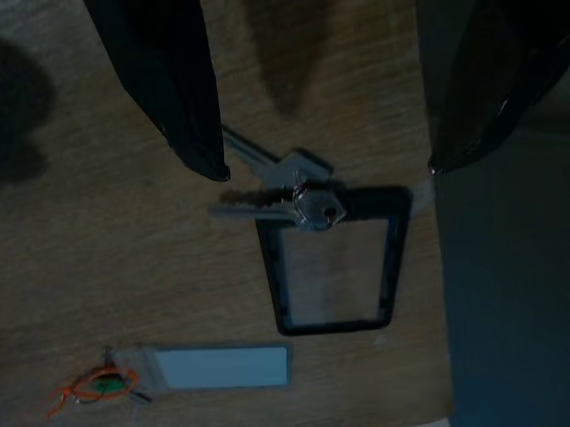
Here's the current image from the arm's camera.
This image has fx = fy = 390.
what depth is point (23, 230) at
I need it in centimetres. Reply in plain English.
Relative to the camera, point (23, 230) sits at a depth of 17.5 cm.
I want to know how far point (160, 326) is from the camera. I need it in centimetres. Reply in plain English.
Point (160, 326) appears at a camera distance of 22.8 cm.
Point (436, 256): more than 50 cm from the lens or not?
no
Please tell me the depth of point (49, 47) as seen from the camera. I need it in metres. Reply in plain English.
Along the camera's viewing axis, point (49, 47) is 0.124 m out.
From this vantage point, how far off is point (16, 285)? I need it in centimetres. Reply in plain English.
From the viewpoint of this photo, point (16, 285) is 19.9 cm away.
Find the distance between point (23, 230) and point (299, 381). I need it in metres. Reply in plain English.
The straight-line distance between point (23, 230) and point (299, 381) is 0.202 m.
